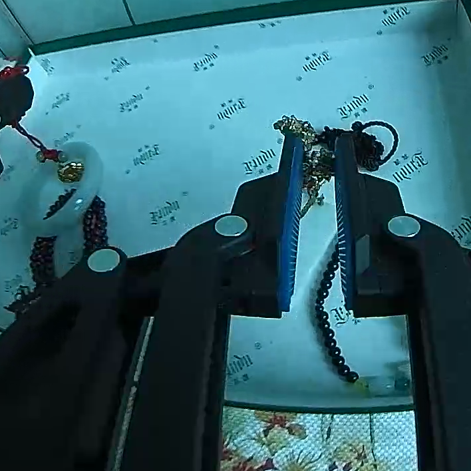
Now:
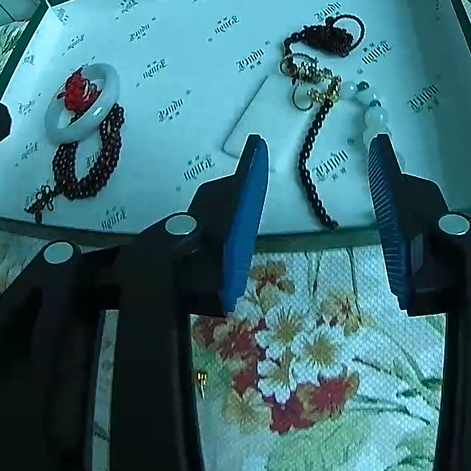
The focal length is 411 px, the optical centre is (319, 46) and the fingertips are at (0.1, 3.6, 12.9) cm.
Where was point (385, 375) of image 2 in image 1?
out of view
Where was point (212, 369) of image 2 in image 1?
out of view
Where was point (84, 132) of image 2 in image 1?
[64, 225]
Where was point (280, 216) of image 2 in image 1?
[291, 360]
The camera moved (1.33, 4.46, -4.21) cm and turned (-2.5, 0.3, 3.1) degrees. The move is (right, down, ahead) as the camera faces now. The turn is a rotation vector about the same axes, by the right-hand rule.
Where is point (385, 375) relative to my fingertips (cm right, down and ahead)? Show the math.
Match in image 1: out of view, so can't triangulate
Depth: about 12.4 cm
Right of the camera: about 2.7 cm
Down from the camera: about 13.3 cm
From the fingertips = (right, down, depth) - fingertips = (2.7, 13.3, 12.4) - (0.1, 3.6, 12.9) = (2.6, 9.7, -0.5) cm
Would closing now pinch that exact spot? no
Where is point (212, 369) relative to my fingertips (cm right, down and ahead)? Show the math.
Match in image 1: out of view, so can't triangulate
Depth: about 13.4 cm
Right of the camera: about -4.7 cm
Down from the camera: about 14.2 cm
From the fingertips = (right, down, depth) - fingertips = (-4.7, 14.2, 13.4) - (0.1, 3.6, 12.9) = (-4.8, 10.6, 0.5) cm
Would closing now pinch that exact spot? no
